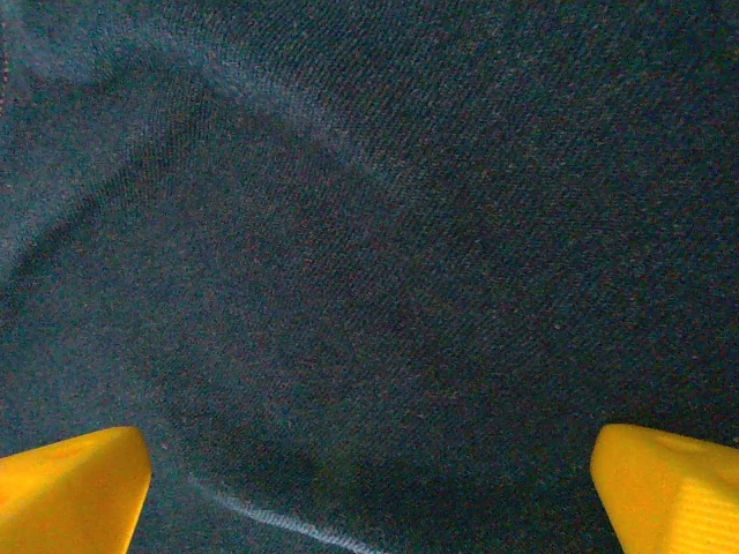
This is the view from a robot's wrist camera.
Query: How far away does the point at (620, 21) sit from the point where this was shot?
Result: 72 mm
Query: Which of these is closer to the viewer: the point at (180, 111) or the point at (635, 161)?
Result: the point at (635, 161)
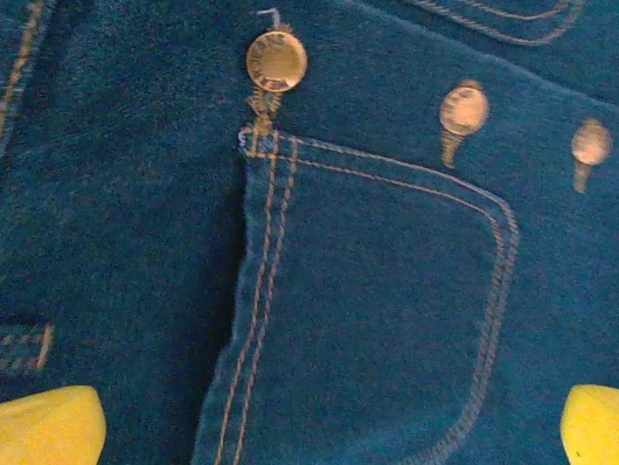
Query: How far away does the point at (474, 309) sit from the point where this was shot?
Result: 193 mm
Query: Which of these is closer to the viewer: the point at (181, 214) or the point at (597, 109)?
Result: the point at (181, 214)
